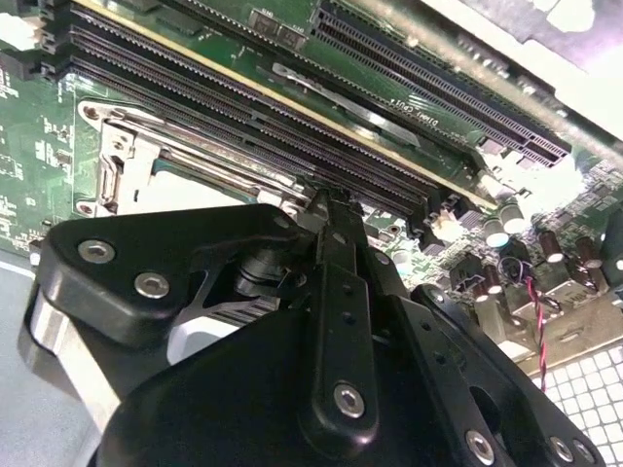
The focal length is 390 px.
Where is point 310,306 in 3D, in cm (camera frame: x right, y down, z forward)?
(0.0, 1.7, 8.9)

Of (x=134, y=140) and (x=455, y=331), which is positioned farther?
(x=134, y=140)

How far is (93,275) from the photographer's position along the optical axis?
6.5 cm

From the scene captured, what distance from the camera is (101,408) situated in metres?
0.06

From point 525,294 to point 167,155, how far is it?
164 mm

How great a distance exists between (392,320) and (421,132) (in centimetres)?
6.9

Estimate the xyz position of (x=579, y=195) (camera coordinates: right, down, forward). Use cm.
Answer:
(10.2, -1.4, 14.4)

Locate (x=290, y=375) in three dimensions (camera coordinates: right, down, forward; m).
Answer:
(-0.003, 0.026, 0.070)

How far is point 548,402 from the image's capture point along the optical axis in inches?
3.47

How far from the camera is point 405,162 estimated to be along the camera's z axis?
13.1cm

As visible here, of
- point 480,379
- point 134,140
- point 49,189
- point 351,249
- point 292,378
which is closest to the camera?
point 292,378

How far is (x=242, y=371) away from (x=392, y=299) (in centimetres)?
4.7

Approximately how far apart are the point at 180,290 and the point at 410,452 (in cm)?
5.0

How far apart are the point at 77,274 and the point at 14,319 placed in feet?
0.58

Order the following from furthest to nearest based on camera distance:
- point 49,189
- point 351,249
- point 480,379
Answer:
point 49,189, point 351,249, point 480,379

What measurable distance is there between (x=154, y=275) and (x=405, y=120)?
9.6 cm

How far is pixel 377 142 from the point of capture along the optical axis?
0.422 ft

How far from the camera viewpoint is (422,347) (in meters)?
0.08

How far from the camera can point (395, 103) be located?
12.5 cm

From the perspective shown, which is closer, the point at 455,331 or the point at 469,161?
the point at 455,331

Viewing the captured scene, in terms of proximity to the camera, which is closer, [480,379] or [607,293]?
[480,379]

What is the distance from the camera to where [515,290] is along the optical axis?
0.586 ft

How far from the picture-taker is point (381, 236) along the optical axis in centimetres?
17.0
